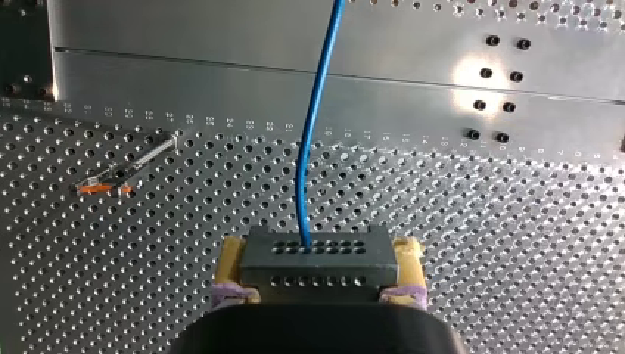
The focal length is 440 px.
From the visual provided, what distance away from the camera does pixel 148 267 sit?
49.4 centimetres

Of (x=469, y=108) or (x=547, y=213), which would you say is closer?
(x=469, y=108)

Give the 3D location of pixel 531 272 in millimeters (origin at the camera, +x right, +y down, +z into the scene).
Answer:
(244, 93, 502)

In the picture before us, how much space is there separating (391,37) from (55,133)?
1.132 feet

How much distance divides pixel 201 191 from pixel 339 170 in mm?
149

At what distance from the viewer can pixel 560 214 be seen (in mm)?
483

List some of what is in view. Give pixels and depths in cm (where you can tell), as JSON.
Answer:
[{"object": "orange clip", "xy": [127, 176], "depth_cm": 31.5}, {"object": "connector", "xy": [295, 273]}, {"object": "blue cable", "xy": [311, 124]}]

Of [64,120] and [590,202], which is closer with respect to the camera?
[64,120]

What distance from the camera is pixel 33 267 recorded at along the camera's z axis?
0.492 metres

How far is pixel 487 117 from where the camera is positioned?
1.467 ft

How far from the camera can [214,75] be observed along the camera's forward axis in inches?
16.99

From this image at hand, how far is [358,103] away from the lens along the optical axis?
0.442 meters

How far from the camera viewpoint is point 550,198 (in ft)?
1.559

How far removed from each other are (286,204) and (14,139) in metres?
0.282

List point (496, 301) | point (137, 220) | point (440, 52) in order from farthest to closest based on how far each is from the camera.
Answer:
1. point (496, 301)
2. point (137, 220)
3. point (440, 52)

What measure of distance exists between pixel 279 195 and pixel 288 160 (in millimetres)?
40

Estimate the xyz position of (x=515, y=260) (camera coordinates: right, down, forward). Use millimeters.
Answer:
(225, 79, 499)

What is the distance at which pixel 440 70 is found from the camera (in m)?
0.432
